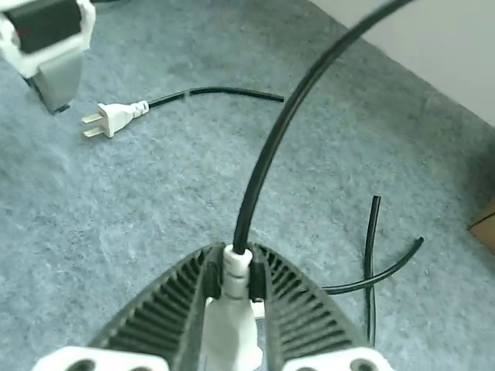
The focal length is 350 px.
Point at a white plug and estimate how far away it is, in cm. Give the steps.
Pixel: (112, 117)
Edges: (114, 104), (116, 131)
Size in pixels = sqrt((116 - 114)**2 + (131 - 104)**2) = 27 px
Actual size ~ 2.0 cm
Distance = focal length * actual size / size in pixels = 350 * 2.0 / 27 = 25.9 cm
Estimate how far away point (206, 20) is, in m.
0.364
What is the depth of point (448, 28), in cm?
35.5
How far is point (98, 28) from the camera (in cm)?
32.1
